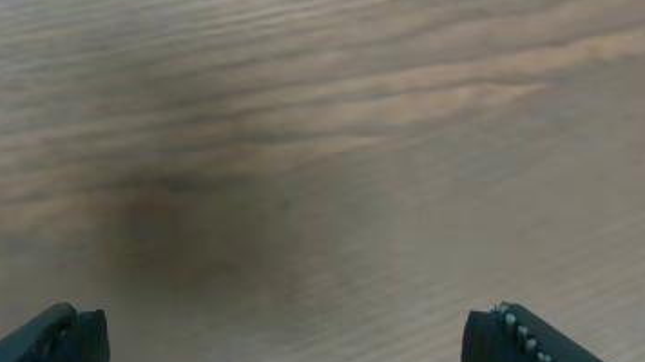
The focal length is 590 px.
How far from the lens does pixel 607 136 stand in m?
0.316

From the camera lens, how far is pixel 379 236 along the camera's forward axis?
0.899ft

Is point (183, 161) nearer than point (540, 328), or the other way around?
point (540, 328)

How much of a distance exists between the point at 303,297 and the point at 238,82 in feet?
0.362

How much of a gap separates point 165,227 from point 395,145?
0.117 meters

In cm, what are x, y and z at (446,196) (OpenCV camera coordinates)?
(5.9, 0.7, 28.7)

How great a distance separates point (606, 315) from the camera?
0.279 meters

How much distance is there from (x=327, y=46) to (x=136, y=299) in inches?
6.21

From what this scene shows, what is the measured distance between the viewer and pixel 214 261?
0.841ft

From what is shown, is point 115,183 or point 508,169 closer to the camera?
point 115,183

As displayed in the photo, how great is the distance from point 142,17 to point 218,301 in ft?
0.497

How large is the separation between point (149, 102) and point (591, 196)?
22.3cm

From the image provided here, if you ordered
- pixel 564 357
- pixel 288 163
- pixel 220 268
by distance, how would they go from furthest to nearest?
1. pixel 288 163
2. pixel 220 268
3. pixel 564 357

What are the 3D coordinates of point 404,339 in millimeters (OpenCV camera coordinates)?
(34, 67, 259)

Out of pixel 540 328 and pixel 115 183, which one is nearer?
pixel 540 328

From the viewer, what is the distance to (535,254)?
0.932 feet

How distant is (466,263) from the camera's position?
0.907ft

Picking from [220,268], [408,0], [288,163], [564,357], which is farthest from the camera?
[408,0]

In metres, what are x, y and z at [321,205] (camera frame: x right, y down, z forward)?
(-0.001, 0.011, 0.274)

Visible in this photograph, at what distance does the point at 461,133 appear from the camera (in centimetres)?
30.2

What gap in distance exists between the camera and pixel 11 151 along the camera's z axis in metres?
0.258

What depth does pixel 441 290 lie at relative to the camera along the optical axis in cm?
27.0

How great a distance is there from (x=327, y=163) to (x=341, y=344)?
82 mm
